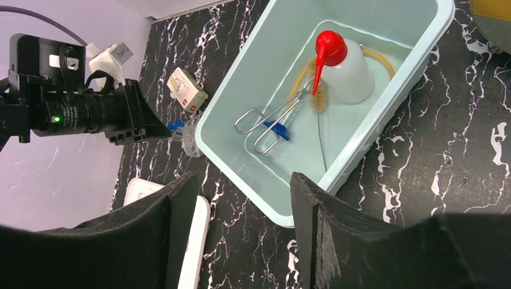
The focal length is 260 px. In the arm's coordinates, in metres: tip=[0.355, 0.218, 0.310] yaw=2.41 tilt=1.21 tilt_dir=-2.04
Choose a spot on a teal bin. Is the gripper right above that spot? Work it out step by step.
Teal bin: at (398, 26)
Going straight down, the gripper lands at: (361, 200)
Gap right in the image ≈ 0.085 m
Gap up in the image ≈ 0.205 m
Image right, in the arm's axes = (cos(yaw), sin(yaw)) = (cos(2.41), sin(2.41)) = (-0.744, 0.668)
Image up, in the arm's axes = (-sin(yaw), cos(yaw)) = (-0.668, -0.744)
Move = gap right × image right + gap up × image up = 0.085 × (-0.744, 0.668) + 0.205 × (-0.668, -0.744) = (-0.200, -0.096) m
New position = tip + move = (0.355, 0.218) + (-0.200, -0.096) = (0.155, 0.122) m
Distance to move = √((-0.200)² + (-0.096)²) = 0.222 m
Lined up (within 0.02 m)? 0.222 ≥ 0.02, so no
